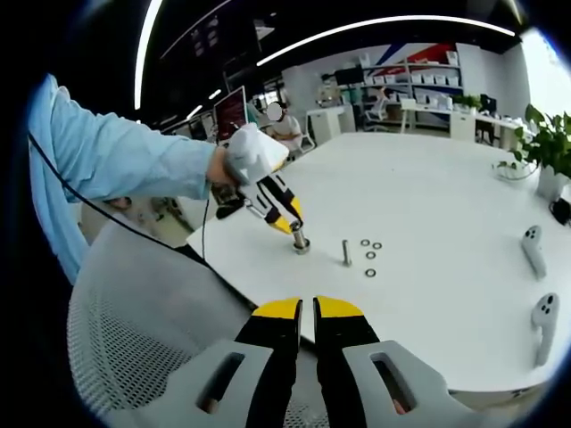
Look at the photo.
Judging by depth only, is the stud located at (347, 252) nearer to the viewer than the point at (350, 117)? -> yes
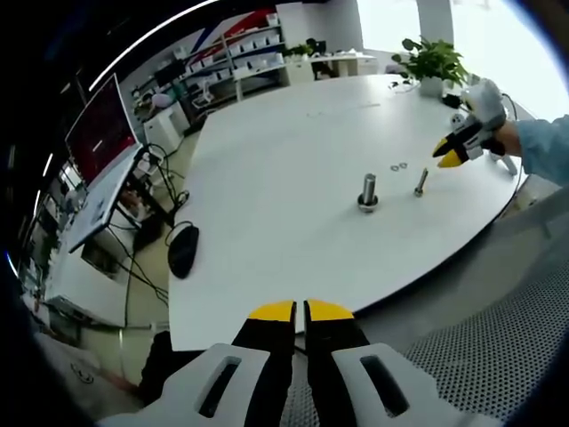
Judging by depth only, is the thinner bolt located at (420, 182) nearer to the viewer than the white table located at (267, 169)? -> yes
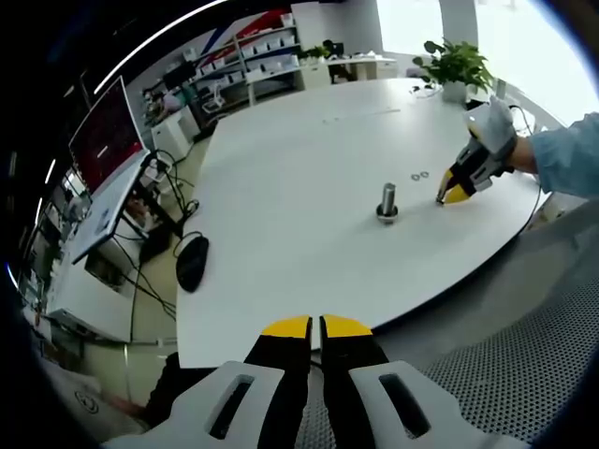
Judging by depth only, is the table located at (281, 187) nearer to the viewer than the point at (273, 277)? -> no
